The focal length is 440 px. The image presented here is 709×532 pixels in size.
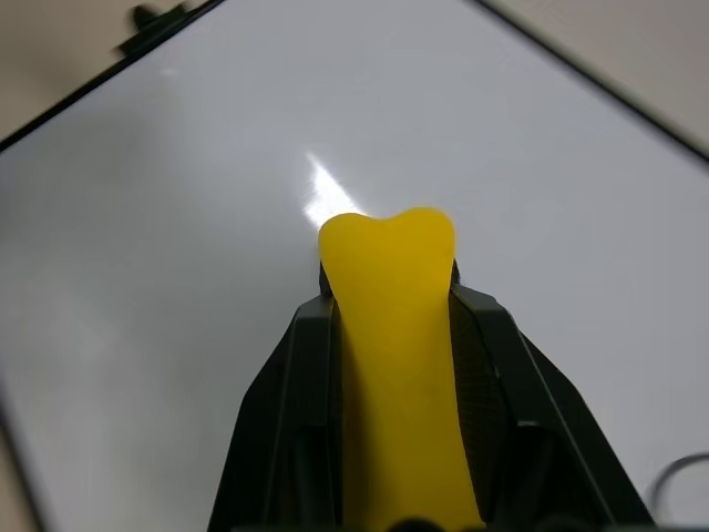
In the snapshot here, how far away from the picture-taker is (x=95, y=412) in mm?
117

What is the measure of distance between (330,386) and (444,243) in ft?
0.154

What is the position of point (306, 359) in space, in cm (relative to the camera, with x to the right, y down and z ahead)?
(-0.7, 1.5, 7.0)

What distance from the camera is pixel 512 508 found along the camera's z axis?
0.218ft

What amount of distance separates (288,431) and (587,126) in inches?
4.77

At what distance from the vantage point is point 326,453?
0.203 feet

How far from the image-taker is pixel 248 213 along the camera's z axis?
0.427ft

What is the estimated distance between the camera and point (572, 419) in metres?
0.063

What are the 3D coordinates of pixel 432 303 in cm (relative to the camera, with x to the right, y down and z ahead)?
(1.8, 0.8, 9.4)

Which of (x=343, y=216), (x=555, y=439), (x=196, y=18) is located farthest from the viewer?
(x=196, y=18)

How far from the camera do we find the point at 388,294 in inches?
3.73

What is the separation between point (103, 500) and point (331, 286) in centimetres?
8.1

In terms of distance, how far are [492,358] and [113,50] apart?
16.7cm

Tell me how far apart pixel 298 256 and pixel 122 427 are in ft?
0.213

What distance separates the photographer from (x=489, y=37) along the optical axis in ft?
0.461

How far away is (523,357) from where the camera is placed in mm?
69

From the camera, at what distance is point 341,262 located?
0.323ft

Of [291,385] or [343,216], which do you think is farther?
[343,216]

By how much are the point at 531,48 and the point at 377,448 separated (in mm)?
128

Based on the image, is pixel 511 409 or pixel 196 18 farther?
pixel 196 18

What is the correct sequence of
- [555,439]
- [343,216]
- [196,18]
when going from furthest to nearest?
[196,18] → [343,216] → [555,439]

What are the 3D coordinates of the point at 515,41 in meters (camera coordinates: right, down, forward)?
(0.054, -0.072, 0.139)
